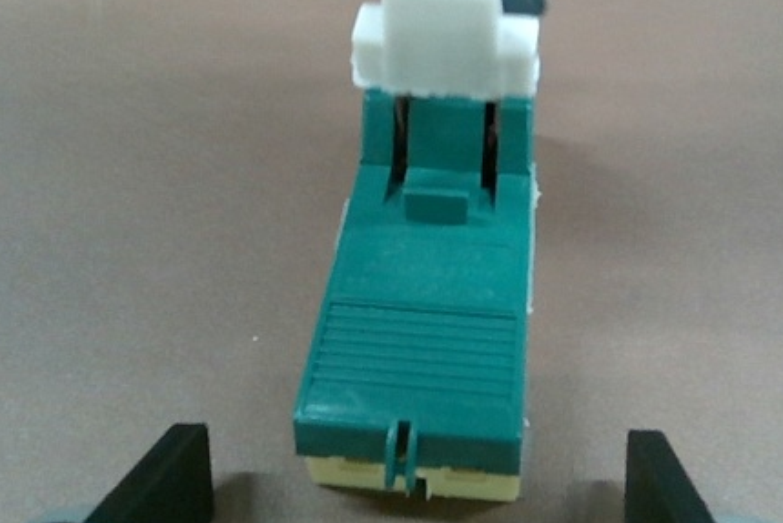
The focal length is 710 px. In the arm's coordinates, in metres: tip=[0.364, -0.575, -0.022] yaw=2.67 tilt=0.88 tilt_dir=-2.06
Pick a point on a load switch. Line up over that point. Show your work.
Load switch: at (421, 287)
Going straight down, the gripper lands at: (418, 469)
Error right in the picture ≈ 0.002 m
Error up in the picture ≈ 0.021 m
Picture right, in the arm's axes = (cos(yaw), sin(yaw)) = (cos(2.67), sin(2.67)) = (-0.891, 0.454)
Picture up, in the arm's axes = (-sin(yaw), cos(yaw)) = (-0.454, -0.891)
Move = error right × picture right + error up × picture up = 0.002 × (-0.891, 0.454) + 0.021 × (-0.454, -0.891) = (-0.011, -0.018) m
New position = tip + move = (0.364, -0.575) + (-0.011, -0.018) = (0.353, -0.593) m
Length of the move = √((-0.011)² + (-0.018)²) = 0.021 m
Lined up before moving (within 0.02 m)? 0.021 ≥ 0.02, so no
